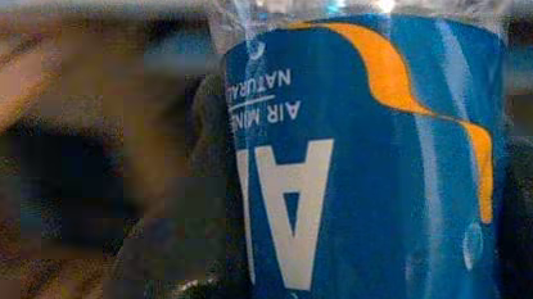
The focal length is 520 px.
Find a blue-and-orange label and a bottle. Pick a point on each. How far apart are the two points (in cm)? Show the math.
Blue-and-orange label: pixel (366, 118), depth ≈ 5.7 cm
Bottle: pixel (394, 193), depth ≈ 5.7 cm
Gap in the image plane ≈ 0.9 cm
Depth gap = 5.7 − 5.7 = 0.0 cm
Straight-line distance = √(gap in the image plane² + depth gap²) = √(0.9² + 0.0²) = 0.9 cm
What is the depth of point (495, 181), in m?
0.065
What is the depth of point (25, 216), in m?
0.881
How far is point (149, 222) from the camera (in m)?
0.062
